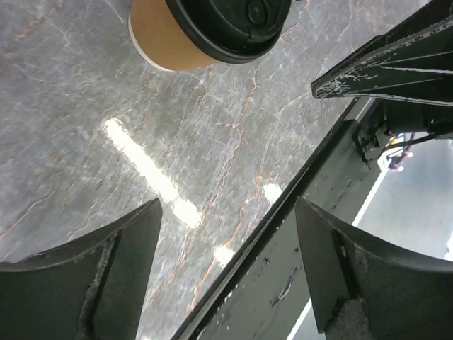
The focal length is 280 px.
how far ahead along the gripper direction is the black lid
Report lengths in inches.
Around 2.6 in forward.
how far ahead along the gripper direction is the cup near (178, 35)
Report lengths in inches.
Around 3.2 in forward.
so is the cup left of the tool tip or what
yes
